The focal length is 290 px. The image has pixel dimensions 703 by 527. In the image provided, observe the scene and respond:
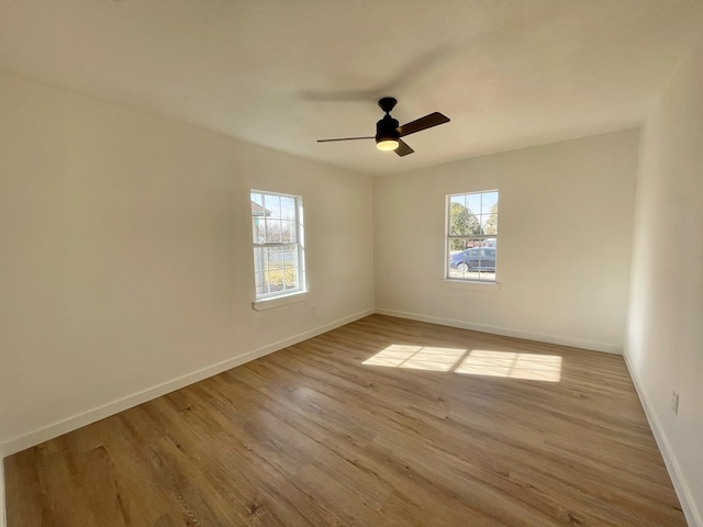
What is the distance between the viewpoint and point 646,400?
227cm

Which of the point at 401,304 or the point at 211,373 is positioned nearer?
the point at 211,373

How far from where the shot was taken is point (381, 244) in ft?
17.2

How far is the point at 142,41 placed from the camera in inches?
63.8

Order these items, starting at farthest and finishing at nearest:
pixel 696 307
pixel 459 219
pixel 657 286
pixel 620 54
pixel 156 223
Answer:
pixel 459 219 → pixel 156 223 → pixel 657 286 → pixel 620 54 → pixel 696 307

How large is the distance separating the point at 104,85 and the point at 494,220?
169 inches

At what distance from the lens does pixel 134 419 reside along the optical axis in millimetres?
2328

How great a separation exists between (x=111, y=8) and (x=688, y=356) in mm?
3360

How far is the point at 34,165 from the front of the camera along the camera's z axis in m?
2.02

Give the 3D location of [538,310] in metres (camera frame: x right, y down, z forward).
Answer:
(2.44, 0.61, 3.83)

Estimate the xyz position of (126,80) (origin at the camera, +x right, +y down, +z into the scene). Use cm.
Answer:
(-153, -125, 201)

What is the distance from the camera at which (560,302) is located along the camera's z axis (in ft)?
12.1

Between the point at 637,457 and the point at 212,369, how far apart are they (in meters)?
3.44

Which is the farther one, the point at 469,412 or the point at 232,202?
the point at 232,202

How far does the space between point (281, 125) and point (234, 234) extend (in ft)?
4.07

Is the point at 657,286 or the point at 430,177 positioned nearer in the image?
the point at 657,286

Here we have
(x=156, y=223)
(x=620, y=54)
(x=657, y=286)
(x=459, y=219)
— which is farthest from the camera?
(x=459, y=219)

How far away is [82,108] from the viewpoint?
220 centimetres

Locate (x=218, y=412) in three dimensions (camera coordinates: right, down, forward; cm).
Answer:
(-109, 122, 241)

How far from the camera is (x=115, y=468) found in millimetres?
1837

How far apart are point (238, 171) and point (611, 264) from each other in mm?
4310

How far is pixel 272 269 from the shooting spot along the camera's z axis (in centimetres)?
375

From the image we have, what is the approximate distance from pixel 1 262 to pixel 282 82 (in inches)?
86.4
